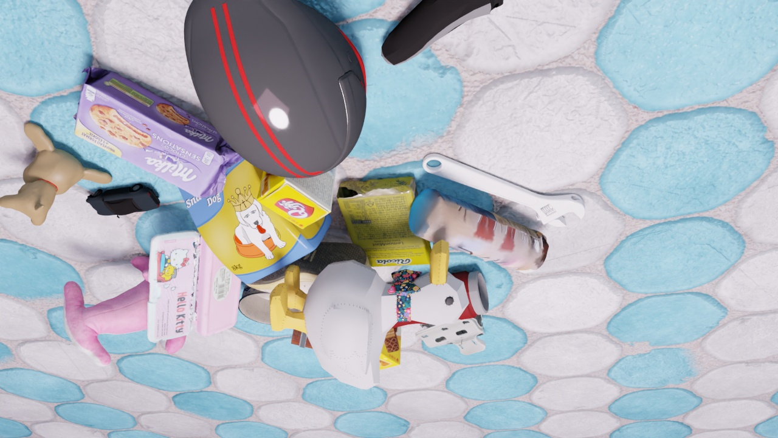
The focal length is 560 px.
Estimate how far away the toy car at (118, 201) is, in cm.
86.4
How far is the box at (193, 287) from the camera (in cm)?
91.1
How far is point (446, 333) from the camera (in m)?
1.088
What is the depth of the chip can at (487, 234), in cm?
83.9
